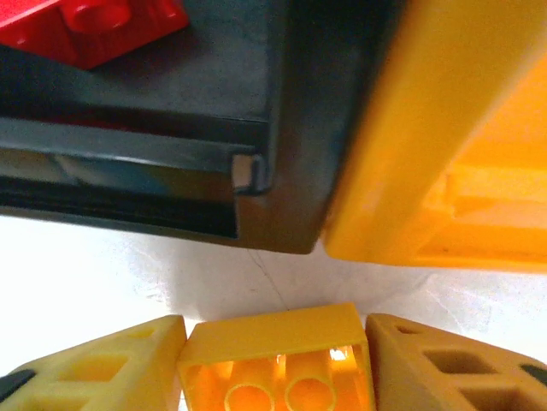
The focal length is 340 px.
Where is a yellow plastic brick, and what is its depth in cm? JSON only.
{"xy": [301, 360], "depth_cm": 8.5}
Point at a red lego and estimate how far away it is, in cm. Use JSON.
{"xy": [80, 33], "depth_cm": 7.0}
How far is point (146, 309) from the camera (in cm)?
10.7
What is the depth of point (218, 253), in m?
0.102
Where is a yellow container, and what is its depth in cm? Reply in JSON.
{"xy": [430, 136], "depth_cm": 3.5}
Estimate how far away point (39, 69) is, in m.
0.093
